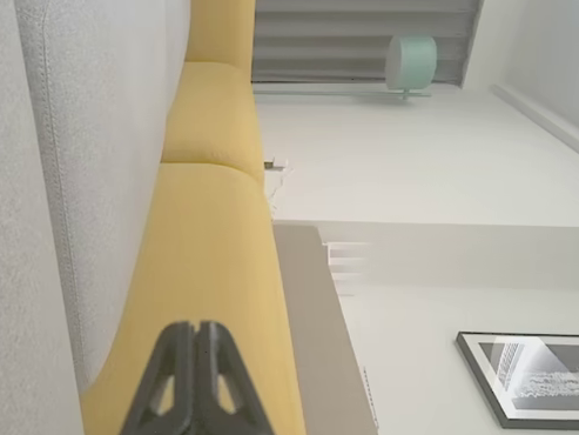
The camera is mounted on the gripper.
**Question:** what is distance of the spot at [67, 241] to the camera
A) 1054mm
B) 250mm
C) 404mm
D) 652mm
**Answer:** D)

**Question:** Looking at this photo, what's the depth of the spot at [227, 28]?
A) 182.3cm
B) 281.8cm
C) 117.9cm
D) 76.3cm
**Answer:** B)

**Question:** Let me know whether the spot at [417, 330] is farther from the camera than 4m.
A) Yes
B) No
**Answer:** B)

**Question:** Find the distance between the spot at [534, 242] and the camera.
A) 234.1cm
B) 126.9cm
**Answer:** A)

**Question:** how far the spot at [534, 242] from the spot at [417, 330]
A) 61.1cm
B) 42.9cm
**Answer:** A)

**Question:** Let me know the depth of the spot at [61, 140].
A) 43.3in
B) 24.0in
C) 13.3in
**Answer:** B)

